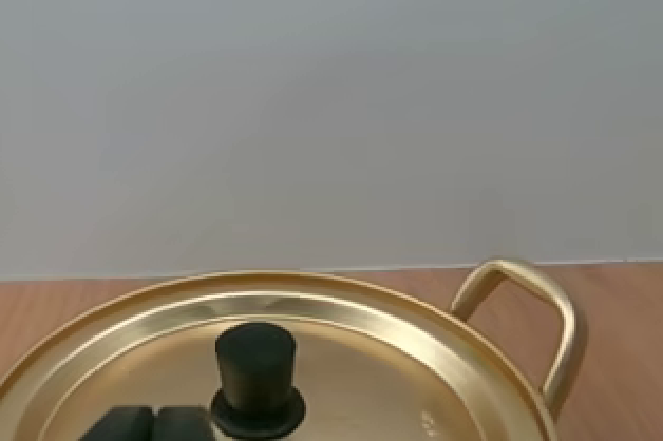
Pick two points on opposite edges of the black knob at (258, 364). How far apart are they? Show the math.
Real size ≈ 3.3 cm
Opposite edges: (258, 321), (258, 439)
Size in the image = 439 - 321 = 118 px
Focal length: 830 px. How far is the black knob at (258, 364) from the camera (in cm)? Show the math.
Depth = focal length * real size / size in the image = 830 * 3.3 / 118 = 23.2 cm
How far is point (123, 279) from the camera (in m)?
0.445
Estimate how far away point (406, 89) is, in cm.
40.4
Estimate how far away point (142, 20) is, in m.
0.380
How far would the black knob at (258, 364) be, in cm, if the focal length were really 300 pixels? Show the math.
Depth = focal length * real size / size in the image = 300 * 3.3 / 118 = 8.4 cm
